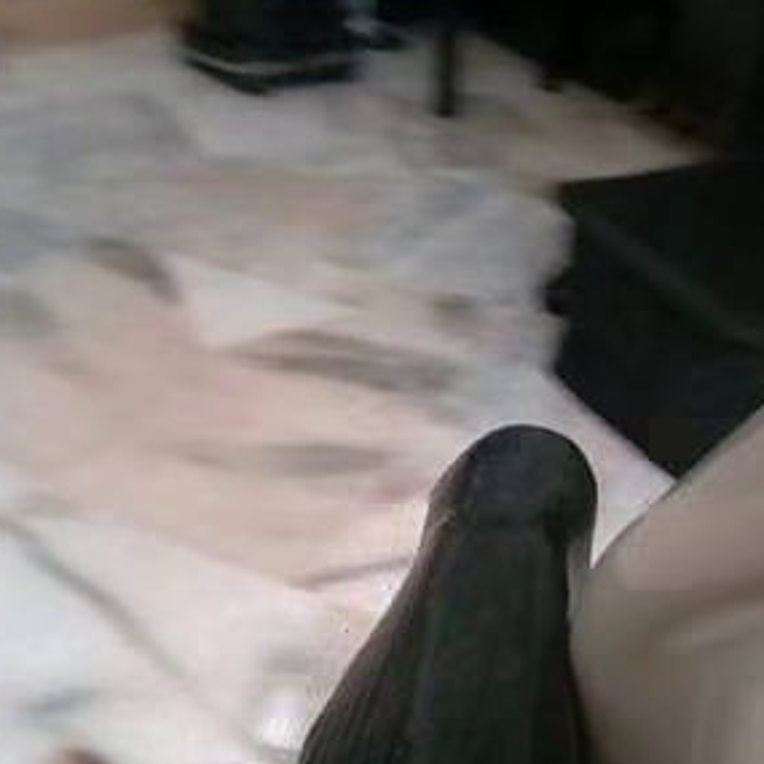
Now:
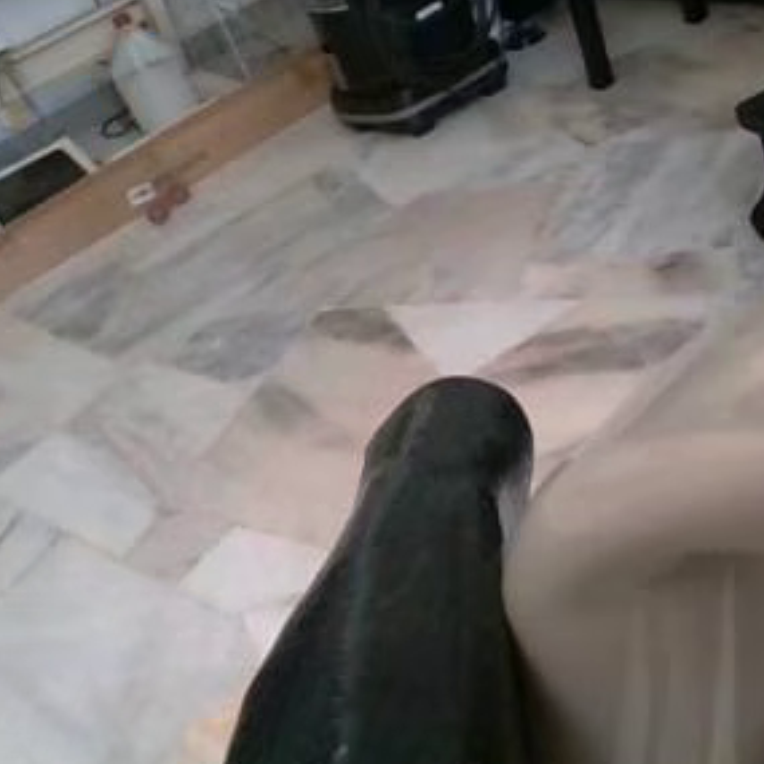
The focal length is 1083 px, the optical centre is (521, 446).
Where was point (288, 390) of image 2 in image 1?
[35, 300]
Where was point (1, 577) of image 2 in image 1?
out of view
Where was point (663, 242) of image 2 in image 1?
[452, 282]
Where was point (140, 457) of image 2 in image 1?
out of view
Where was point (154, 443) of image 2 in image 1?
out of view
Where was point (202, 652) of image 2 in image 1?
out of view
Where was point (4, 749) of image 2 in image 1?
out of view
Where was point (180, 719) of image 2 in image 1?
out of view
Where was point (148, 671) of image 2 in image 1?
out of view
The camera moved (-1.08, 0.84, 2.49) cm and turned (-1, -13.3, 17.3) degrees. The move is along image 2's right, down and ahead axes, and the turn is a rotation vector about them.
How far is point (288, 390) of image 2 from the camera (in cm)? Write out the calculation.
In image 1: (35, 300)
Lens distortion: small
With the camera's turn undone = (35, 300) rotated by (1, 13.3, -17.3) degrees = (287, 397)
Disparity in y = 397 − 390 = 7 px, too small to triangulate
Estimated depth ≈ 142.0 cm
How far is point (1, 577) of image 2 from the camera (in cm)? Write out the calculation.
In image 1: out of view, so can't triangulate
Estimated depth ≈ 130.1 cm
